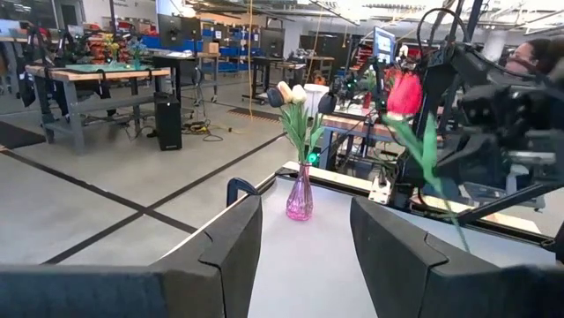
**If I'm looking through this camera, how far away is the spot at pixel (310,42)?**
around 5.2 m

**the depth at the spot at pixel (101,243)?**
around 1.8 m

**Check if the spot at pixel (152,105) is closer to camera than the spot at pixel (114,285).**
no

